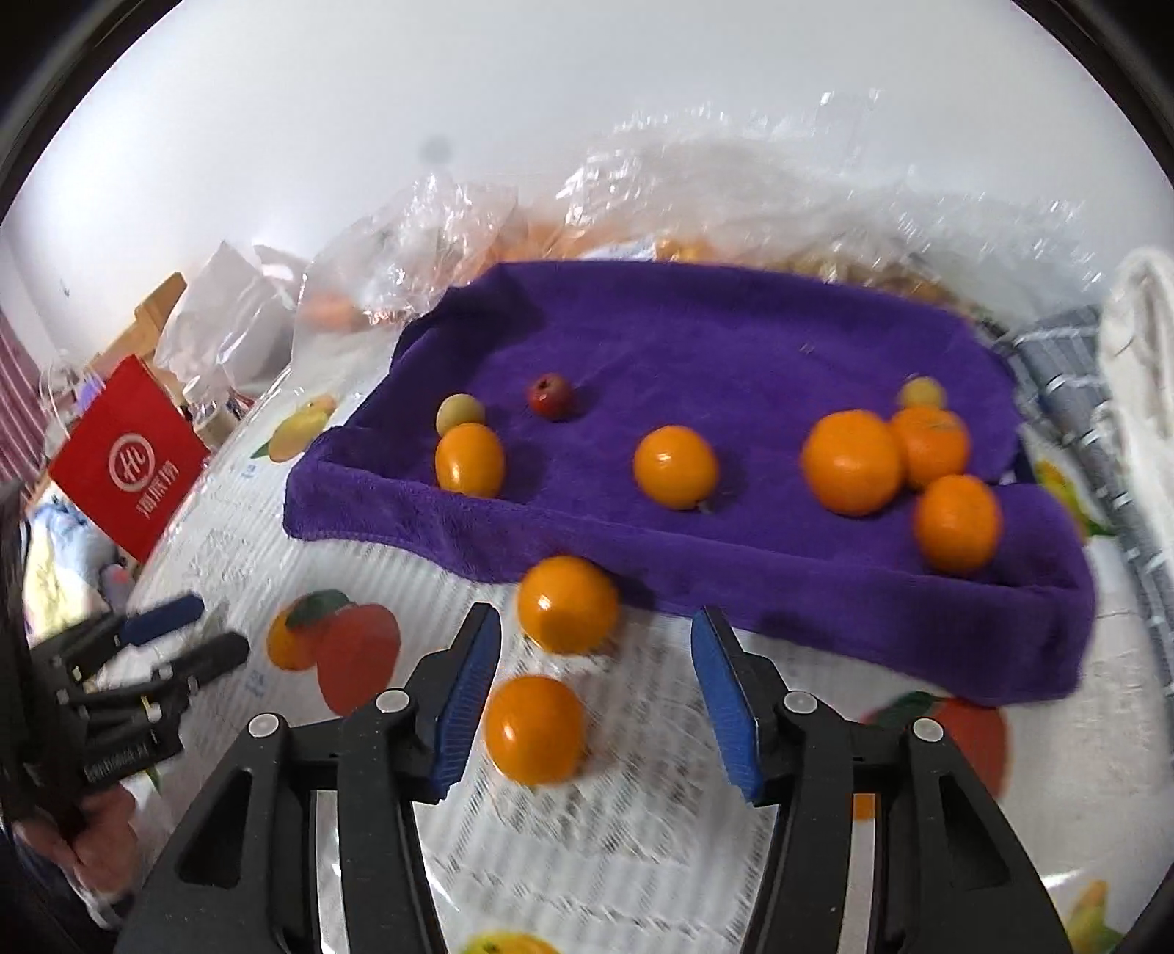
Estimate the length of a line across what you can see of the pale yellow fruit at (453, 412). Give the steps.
Actual size ≈ 2.4 cm
Opposite edges: (435, 419), (481, 404)
Size in pixels = √((481 − 435)² + (419 − 404)²) = 48 px
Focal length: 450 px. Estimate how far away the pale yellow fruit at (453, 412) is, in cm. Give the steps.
Depth = focal length × actual size / size in pixels = 450 × 2.4 / 48 = 22.5 cm
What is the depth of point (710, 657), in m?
0.100
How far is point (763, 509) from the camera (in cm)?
17.6
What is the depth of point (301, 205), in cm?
39.8
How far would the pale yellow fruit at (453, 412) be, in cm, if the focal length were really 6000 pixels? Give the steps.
Depth = focal length × actual size / size in pixels = 6000 × 2.4 / 48 = 300.0 cm
